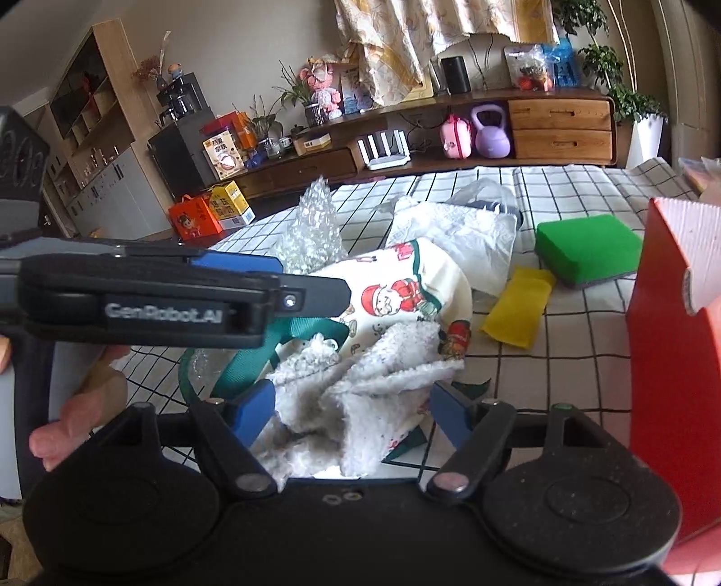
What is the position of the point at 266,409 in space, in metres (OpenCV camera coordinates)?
(-0.031, 0.036, 0.112)

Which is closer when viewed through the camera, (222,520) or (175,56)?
(222,520)

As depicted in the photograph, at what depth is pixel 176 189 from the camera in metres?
2.333

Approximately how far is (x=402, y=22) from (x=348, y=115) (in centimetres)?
64.9

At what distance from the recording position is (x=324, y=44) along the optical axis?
59.42 inches

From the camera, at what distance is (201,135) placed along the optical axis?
203.7cm

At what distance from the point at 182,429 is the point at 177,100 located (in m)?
2.745

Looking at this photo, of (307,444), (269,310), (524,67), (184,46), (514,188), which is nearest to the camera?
(269,310)

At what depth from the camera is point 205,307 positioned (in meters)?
0.108

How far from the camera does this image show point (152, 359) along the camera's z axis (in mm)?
377

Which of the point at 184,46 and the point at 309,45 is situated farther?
the point at 184,46

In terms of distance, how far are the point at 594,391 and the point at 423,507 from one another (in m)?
0.205

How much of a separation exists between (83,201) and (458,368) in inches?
183.52

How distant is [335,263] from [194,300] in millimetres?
136

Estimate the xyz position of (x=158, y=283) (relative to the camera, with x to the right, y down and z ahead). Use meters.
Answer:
(-0.061, -0.007, 0.092)

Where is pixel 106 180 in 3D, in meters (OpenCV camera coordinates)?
(-2.576, -1.304, 2.589)

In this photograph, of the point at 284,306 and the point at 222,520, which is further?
the point at 284,306

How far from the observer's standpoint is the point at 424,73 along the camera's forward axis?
1.419 meters

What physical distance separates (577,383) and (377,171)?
5.615 feet

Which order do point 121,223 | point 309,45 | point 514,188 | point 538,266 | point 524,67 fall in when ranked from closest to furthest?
point 538,266 < point 514,188 < point 524,67 < point 309,45 < point 121,223

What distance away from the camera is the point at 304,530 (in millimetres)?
45

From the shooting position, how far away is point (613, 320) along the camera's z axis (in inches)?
8.53

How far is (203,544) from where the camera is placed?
4.1 cm
